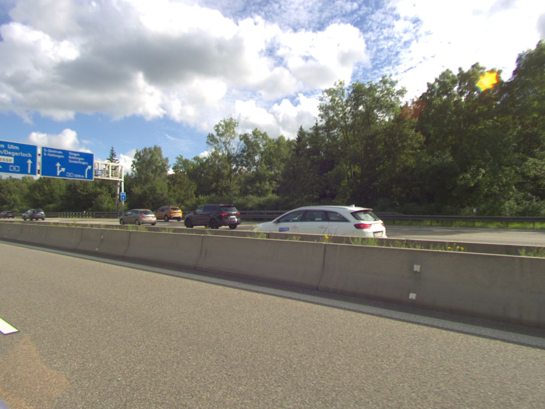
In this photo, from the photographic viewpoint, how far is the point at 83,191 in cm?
7345

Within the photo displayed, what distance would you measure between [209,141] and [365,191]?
27.7 m

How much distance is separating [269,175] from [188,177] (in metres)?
33.5

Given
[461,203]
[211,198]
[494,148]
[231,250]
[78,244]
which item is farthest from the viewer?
[211,198]

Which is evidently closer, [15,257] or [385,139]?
[15,257]

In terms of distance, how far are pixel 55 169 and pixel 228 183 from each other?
25.0m

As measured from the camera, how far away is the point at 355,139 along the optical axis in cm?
4583

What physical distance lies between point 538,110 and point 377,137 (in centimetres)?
1326

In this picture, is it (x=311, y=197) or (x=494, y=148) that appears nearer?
(x=494, y=148)

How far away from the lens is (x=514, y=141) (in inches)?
1040

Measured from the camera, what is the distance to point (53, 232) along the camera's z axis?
15.1 meters

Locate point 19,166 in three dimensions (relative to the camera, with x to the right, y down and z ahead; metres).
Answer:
(-34.18, -5.02, 48.44)

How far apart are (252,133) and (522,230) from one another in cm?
3479

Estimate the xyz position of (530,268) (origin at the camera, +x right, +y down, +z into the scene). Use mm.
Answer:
(3265, 785, 4661)

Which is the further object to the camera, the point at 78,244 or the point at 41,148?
the point at 41,148

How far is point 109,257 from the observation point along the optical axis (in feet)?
37.4

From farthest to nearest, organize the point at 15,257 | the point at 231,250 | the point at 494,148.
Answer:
the point at 494,148, the point at 15,257, the point at 231,250

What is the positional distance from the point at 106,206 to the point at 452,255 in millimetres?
74288

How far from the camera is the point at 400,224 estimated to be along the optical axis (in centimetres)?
907

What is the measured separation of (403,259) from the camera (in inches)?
225

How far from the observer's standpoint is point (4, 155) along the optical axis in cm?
4710

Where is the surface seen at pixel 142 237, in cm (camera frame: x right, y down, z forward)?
(-383, 94, 1062)

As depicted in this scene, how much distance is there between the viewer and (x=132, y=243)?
10885mm
